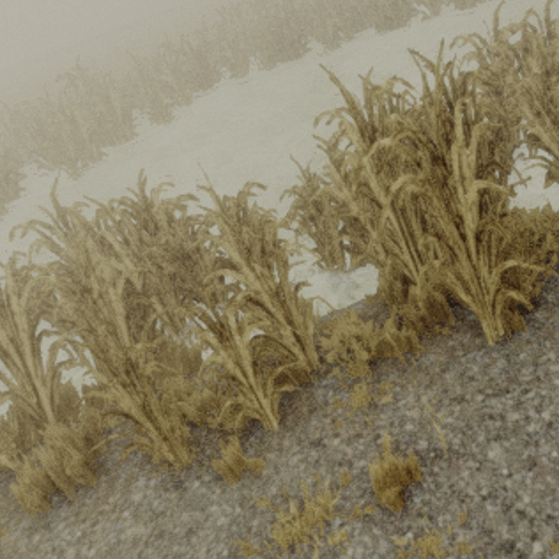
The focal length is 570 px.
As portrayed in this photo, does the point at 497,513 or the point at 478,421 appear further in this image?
the point at 478,421

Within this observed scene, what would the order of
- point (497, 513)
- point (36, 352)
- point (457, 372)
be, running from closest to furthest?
point (497, 513)
point (457, 372)
point (36, 352)

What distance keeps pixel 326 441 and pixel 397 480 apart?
0.67 meters

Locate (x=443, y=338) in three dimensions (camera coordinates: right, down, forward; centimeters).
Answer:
(125, 44, 427)

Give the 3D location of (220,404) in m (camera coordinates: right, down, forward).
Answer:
(-0.43, 0.94, 4.72)

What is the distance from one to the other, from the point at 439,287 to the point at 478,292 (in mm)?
614

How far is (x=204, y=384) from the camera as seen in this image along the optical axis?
5.07 meters

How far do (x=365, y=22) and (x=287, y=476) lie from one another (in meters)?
15.3

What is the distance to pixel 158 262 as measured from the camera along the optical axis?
20.6 ft

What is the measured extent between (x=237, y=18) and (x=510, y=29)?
14279 mm

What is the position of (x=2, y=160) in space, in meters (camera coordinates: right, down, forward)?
(-6.04, -2.74, 13.26)

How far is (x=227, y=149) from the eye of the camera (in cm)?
1301

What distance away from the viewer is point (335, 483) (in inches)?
145

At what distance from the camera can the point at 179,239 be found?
20.7 ft

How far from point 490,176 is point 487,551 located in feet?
7.21

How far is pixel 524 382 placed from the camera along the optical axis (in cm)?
364

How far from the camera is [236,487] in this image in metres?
4.02

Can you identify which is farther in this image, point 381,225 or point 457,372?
point 457,372

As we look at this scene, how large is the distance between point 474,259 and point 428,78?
9.57 m

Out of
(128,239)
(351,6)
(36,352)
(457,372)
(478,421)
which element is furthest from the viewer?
(351,6)

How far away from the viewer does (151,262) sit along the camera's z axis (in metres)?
6.25

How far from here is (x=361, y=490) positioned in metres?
3.57

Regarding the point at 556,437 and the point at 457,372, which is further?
the point at 457,372
